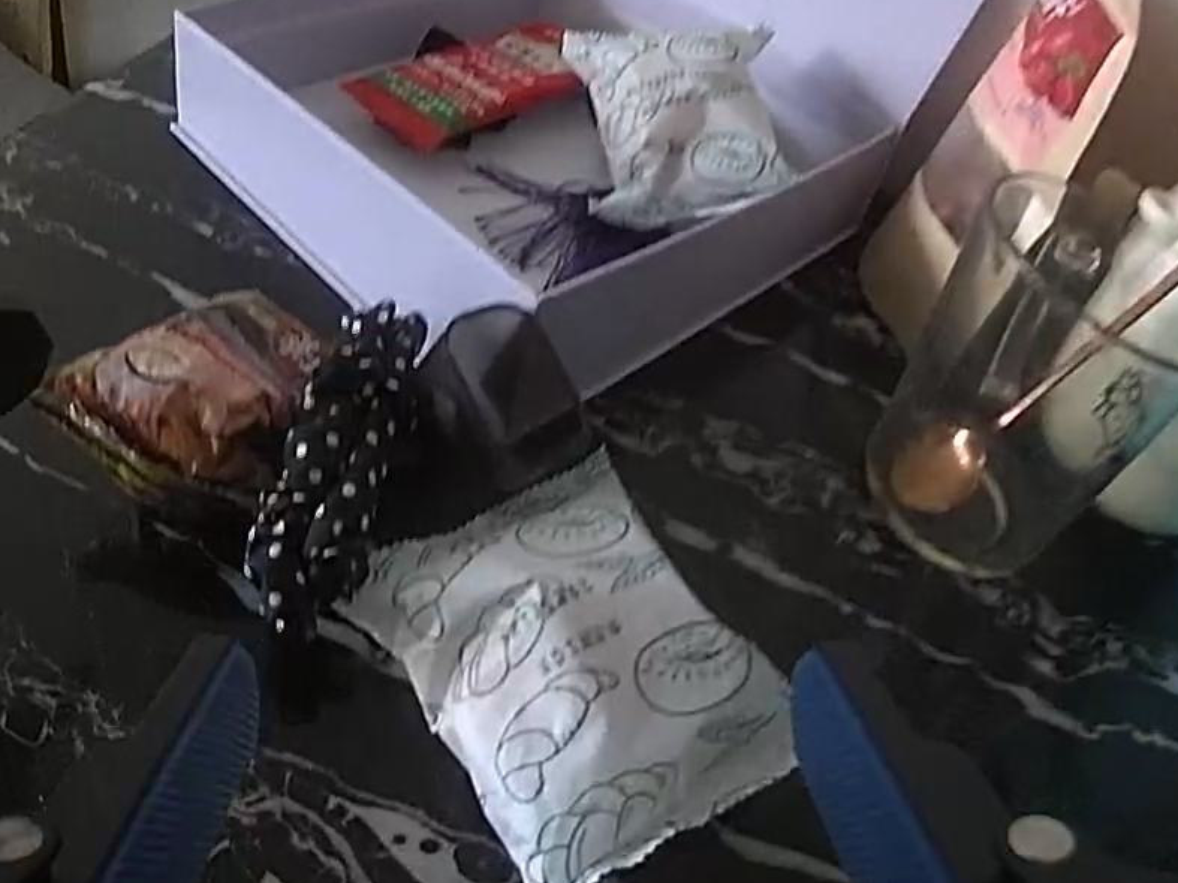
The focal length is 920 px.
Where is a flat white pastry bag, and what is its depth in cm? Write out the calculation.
Pixel: (581, 689)
Opposite edges: (454, 756), (701, 603)
Size in pixels = sqrt((701 - 454)^2 + (756 - 603)^2) = 291 px
Physical size: about 6.6 cm
Depth = focal length * physical size / size in pixels = 920 * 6.6 / 291 = 20.9 cm
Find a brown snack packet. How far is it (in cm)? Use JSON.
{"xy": [192, 397], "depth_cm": 22.4}
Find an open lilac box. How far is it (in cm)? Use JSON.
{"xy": [364, 255], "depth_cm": 30.6}
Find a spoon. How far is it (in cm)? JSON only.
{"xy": [945, 470], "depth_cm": 26.8}
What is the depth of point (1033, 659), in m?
0.264
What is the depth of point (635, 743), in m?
0.185
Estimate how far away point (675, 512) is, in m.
0.285
